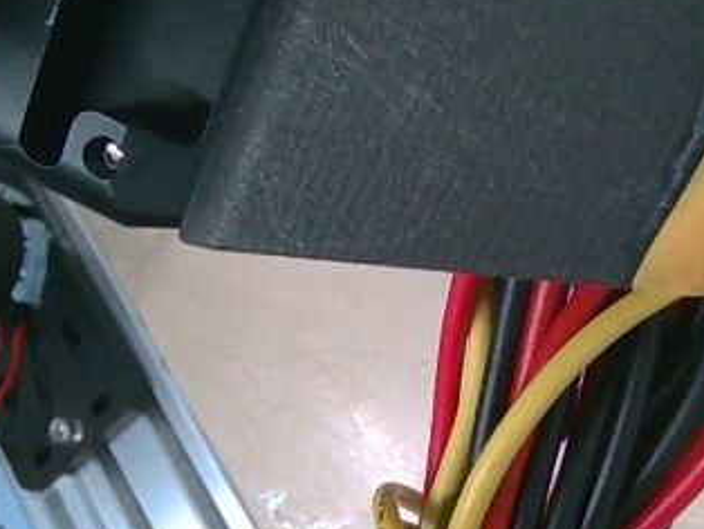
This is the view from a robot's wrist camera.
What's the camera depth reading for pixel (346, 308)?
approx. 0.333 metres

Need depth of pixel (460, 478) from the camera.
approx. 0.088 metres

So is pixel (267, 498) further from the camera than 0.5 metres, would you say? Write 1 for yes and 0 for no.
0

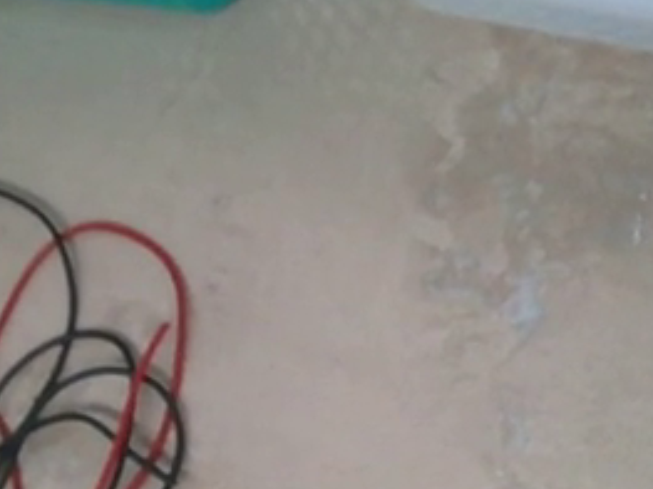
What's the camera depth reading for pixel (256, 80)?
approx. 0.400 metres

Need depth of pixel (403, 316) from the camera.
approx. 0.345 metres

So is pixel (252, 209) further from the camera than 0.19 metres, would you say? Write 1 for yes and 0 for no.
1

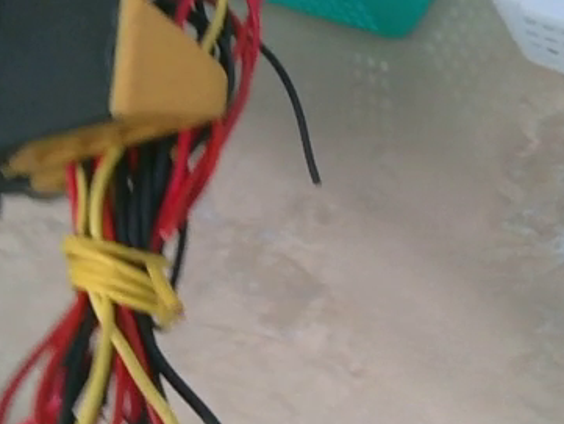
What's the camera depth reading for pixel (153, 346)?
approx. 0.169 metres

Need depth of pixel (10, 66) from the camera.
approx. 0.159 metres

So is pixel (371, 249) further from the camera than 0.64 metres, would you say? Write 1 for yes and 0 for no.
0

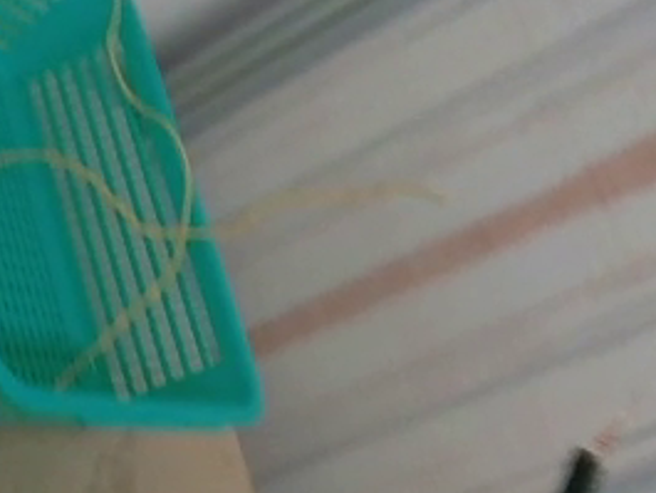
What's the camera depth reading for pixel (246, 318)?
approx. 0.894 metres

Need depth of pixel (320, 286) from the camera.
approx. 0.872 metres

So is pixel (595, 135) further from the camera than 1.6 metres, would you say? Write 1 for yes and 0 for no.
0

